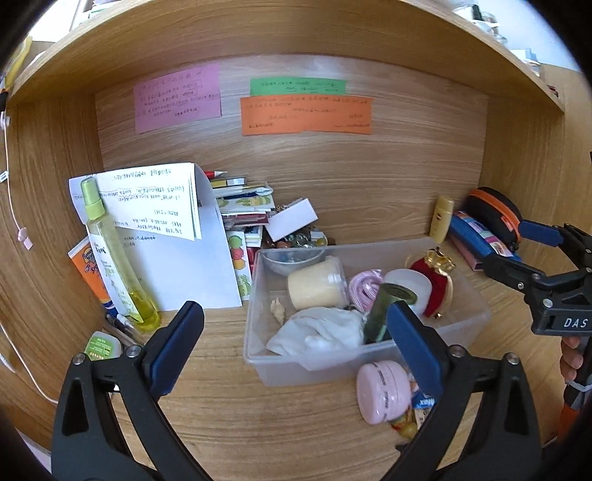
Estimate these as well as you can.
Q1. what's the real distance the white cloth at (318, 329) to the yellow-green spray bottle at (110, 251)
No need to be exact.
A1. The segment joining the white cloth at (318, 329) and the yellow-green spray bottle at (110, 251) has a length of 24 centimeters.

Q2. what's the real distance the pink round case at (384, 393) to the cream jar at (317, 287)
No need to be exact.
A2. The segment joining the pink round case at (384, 393) and the cream jar at (317, 287) has a length of 14 centimeters.

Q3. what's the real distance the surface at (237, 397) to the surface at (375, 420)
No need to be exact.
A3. The segment joining the surface at (237, 397) and the surface at (375, 420) has a length of 14 centimeters.

